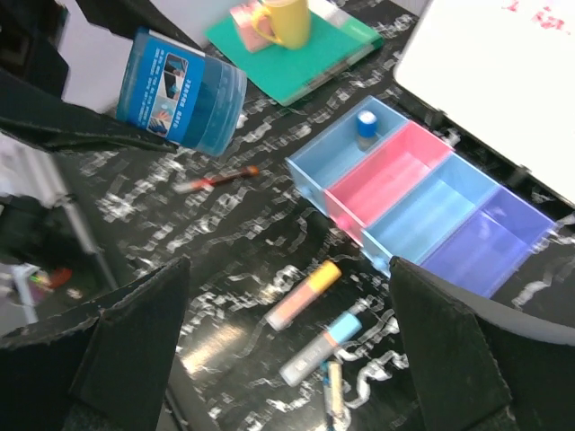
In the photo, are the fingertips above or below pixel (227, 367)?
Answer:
above
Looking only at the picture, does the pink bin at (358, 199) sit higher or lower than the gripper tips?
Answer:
higher
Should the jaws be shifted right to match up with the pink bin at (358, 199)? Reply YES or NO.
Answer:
YES
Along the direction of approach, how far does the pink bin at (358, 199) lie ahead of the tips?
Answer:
around 29 centimeters
